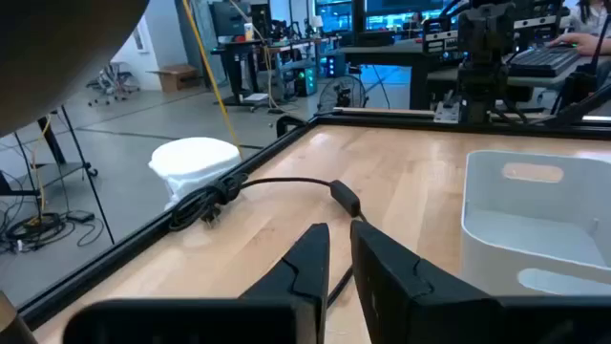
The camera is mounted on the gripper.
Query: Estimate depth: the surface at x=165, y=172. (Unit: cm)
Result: 117.5
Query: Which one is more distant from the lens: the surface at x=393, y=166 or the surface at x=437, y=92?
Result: surface at x=437, y=92
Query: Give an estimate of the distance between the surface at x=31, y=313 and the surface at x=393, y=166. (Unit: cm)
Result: 50.2
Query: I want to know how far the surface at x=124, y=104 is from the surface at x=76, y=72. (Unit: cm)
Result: 576.2
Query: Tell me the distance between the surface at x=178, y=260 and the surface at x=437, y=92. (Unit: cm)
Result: 94.6
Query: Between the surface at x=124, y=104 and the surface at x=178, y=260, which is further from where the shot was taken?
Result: surface at x=124, y=104
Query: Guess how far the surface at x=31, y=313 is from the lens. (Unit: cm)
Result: 28.6
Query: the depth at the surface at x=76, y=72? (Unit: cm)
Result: 8.5
